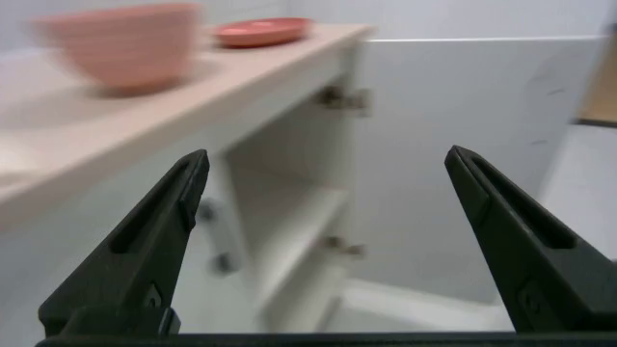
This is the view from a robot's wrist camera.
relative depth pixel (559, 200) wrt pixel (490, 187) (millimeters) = 1201
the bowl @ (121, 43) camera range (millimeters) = 285
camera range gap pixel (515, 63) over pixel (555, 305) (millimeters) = 455
